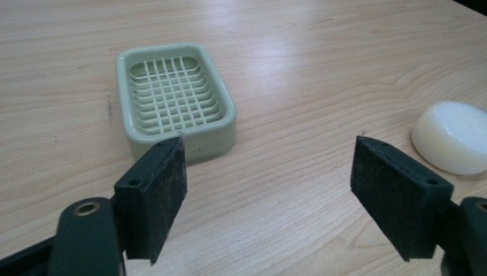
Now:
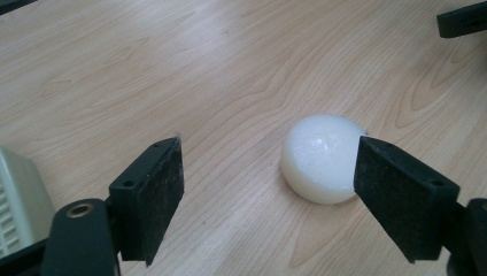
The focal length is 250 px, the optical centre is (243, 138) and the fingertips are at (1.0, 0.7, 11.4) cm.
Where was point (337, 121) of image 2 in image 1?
[475, 111]
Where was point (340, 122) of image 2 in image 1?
[478, 112]
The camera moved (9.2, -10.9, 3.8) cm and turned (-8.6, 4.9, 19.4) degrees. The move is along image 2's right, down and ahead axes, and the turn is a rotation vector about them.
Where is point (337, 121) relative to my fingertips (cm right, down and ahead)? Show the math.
Same point in image 1: (475, 111)
Lens distortion: small
With the camera's turn undone = (475, 111) rotated by (8.6, -4.9, -19.4) degrees = (421, 5)
Parallax in y = 5 − 121 = -116 px
Pixels from centre = 5 − 138 = -133 px
Depth = (focal length × move down − pixels from centre × move ahead) ÷ parallax = (250 × (-10.9) − (-133) × 3.8) ÷ (-116) = (-2725 − (-505.4)) ÷ (-116) = -2219.6 ÷ (-116) = 19.1 cm
Right of the camera = (x − centre x) × depth ÷ focal length = (337 − 243) × 19.1 ÷ 250 = 7.2 cm
Down from the camera = (y − centre y) × depth ÷ focal length = (121 − 138) × 19.1 ÷ 250 = -1.3 cm
Offset = (right, down, depth) − fingertips = (7.2, -1.3, 19.1) − (1.0, 0.7, 11.4) = (6.2, -2.0, 7.7) cm
Between the fingers? no
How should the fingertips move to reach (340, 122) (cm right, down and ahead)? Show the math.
Same point in image 1: (478, 112)
Lens distortion: small
With the camera's turn undone = (478, 112) rotated by (8.6, -4.9, -19.4) degrees = (424, 5)
Parallax in y = 5 − 122 = -117 px
Pixels from centre = 5 − 138 = -133 px
Depth = (focal length × move down − pixels from centre × move ahead) ÷ parallax = (250 × (-10.9) − (-133) × 3.8) ÷ (-117) = (-2725 − (-505.4)) ÷ (-117) = -2219.6 ÷ (-117) = 19.0 cm
Right of the camera = (x − centre x) × depth ÷ focal length = (340 − 243) × 19.0 ÷ 250 = 7.4 cm
Down from the camera = (y − centre y) × depth ÷ focal length = (122 − 138) × 19.0 ÷ 250 = -1.2 cm
Offset = (right, down, depth) − fingertips = (7.4, -1.2, 19.0) − (1.0, 0.7, 11.4) = (6.4, -1.9, 7.6) cm
Between the fingers? no
